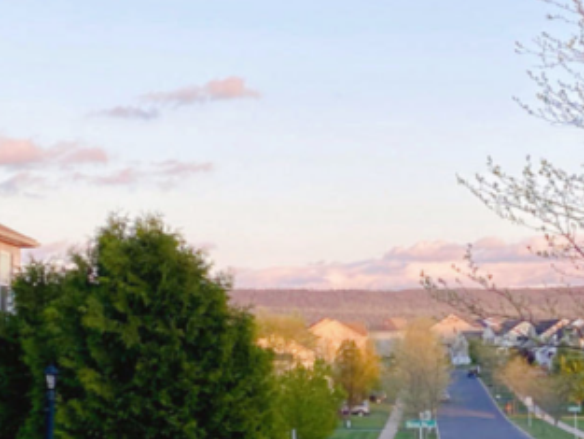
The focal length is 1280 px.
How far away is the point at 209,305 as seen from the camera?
14.9m

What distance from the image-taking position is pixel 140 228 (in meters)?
15.3

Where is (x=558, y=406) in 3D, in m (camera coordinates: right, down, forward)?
(14.97, 10.49, 70.88)

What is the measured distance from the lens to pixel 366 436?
75277 millimetres

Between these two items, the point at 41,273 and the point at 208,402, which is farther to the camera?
the point at 41,273

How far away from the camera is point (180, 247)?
15264mm

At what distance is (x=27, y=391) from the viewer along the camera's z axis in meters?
17.0

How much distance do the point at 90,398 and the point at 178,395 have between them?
98 cm

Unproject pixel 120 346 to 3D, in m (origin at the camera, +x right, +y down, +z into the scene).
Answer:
(-1.95, 1.46, 14.93)

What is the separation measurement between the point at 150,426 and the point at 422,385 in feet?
172

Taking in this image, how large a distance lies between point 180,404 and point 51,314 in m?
1.87

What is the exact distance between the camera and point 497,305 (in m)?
14.2

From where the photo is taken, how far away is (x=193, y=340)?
48.4 feet

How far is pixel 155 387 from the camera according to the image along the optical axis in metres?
14.6

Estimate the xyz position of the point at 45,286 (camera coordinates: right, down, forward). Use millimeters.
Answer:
(-3166, 876, 17009)

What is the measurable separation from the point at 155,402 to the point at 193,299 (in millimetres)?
1249

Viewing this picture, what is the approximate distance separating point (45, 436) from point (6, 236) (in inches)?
690

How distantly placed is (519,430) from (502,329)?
64294mm

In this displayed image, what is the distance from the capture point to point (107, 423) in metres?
14.6
